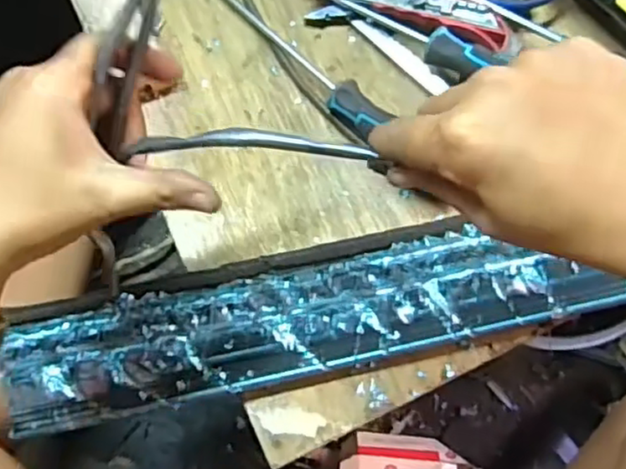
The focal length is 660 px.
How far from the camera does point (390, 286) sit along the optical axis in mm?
453

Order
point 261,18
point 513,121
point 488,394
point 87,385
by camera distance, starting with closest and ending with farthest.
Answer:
point 513,121 < point 87,385 < point 261,18 < point 488,394

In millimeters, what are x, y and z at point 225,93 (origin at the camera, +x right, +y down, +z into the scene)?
(-71, -114, 535)

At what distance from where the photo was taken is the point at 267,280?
1.480ft

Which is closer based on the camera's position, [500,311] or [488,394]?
[500,311]

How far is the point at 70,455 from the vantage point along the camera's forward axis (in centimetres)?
78.9

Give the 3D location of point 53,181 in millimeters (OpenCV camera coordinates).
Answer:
(-112, -23, 292)

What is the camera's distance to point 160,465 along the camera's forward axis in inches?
29.91

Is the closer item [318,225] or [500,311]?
[500,311]

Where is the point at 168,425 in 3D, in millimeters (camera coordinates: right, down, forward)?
(-164, 217, 769)

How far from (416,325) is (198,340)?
148 mm

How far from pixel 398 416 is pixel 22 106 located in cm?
59.6

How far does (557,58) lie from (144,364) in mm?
326

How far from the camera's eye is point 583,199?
0.227 m

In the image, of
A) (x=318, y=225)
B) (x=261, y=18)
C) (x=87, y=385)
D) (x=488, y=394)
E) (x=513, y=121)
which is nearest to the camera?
(x=513, y=121)

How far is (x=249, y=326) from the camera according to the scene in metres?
0.449

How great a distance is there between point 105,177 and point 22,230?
0.040m

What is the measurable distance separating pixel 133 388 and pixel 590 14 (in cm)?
45.5

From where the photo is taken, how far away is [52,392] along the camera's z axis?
44.6cm

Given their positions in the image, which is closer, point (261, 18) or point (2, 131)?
point (2, 131)

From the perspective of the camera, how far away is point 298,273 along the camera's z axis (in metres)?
0.451

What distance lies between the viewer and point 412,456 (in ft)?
2.418

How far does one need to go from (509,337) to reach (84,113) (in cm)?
32.2
